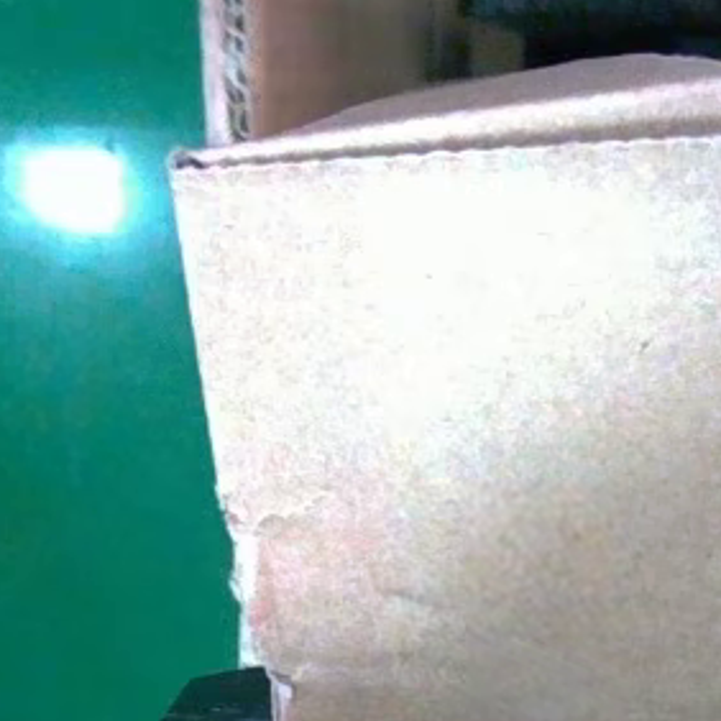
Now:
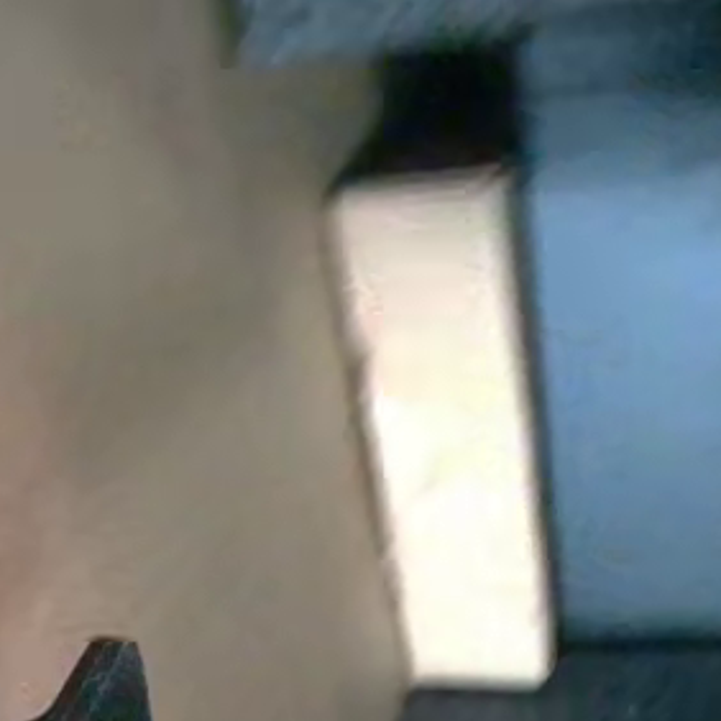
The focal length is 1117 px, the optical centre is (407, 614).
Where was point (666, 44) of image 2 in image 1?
out of view
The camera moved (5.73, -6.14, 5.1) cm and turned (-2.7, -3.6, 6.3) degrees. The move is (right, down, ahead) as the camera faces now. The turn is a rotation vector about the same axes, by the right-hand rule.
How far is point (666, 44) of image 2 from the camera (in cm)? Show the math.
In image 1: out of view, so can't triangulate
Depth ≈ 32.2 cm
